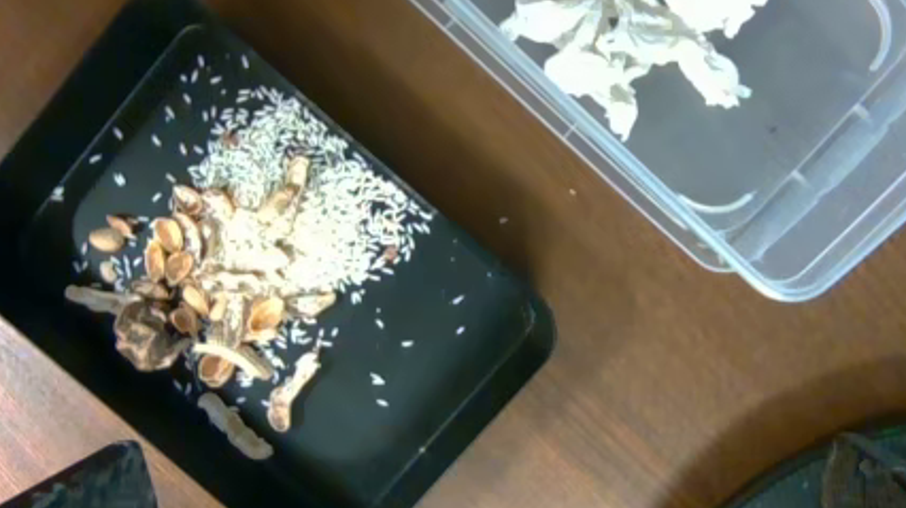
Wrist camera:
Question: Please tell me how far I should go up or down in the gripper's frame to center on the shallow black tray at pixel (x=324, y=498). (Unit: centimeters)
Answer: 23.0 cm down

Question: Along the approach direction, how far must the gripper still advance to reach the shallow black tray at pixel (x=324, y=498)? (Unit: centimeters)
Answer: about 20.8 cm

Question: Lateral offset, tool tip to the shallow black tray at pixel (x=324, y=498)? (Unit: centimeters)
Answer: 9.5 cm left

